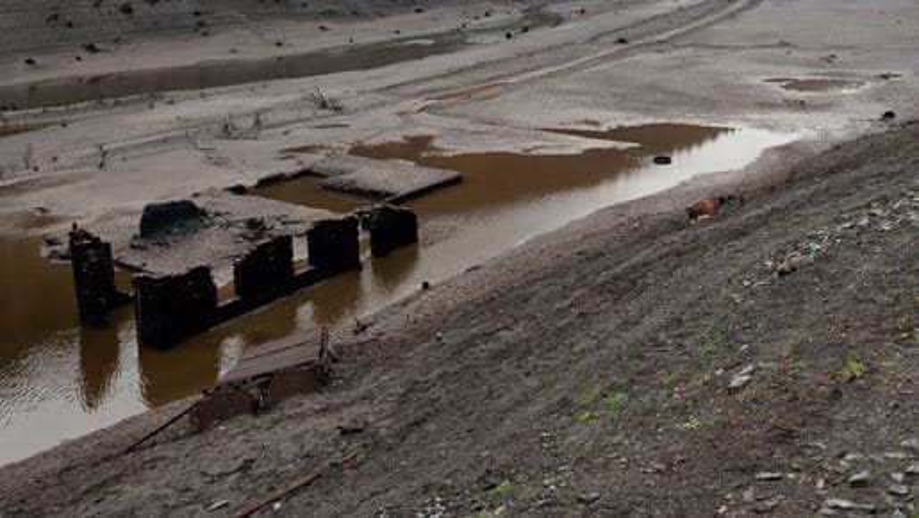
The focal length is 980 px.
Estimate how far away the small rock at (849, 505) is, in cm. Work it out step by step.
Endpoints: (822, 502), (875, 507)
Physical span: about 34.6 cm
Span in pixels = sqrt((875 - 822)^2 + (507 - 502)^2) = 53 px
Depth = focal length * physical span / span in pixels = 980 * 34.6 / 53 = 639.8 cm
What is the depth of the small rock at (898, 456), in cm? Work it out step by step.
Endpoints: (883, 456), (913, 456)
Physical span: about 21.1 cm
Span in pixels = 913 - 883 = 30 px
Depth = focal length * physical span / span in pixels = 980 * 21.1 / 30 = 689.3 cm
